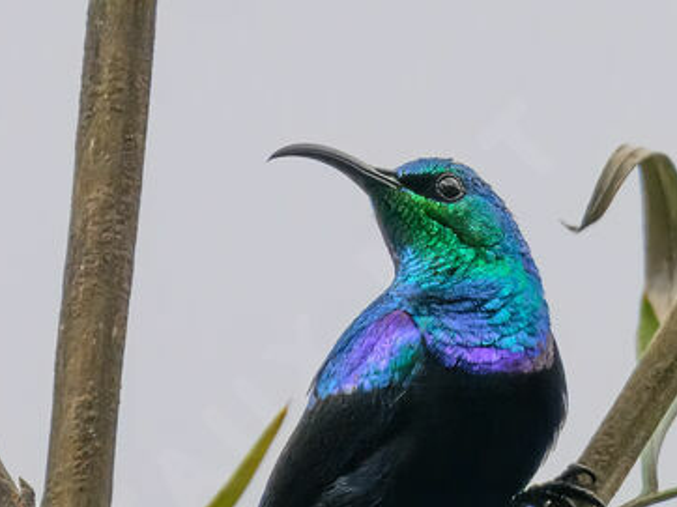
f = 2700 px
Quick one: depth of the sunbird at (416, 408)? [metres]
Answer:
0.566 m
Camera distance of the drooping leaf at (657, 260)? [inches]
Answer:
22.3 in
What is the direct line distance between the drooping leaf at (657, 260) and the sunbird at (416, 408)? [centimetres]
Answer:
5.9 cm
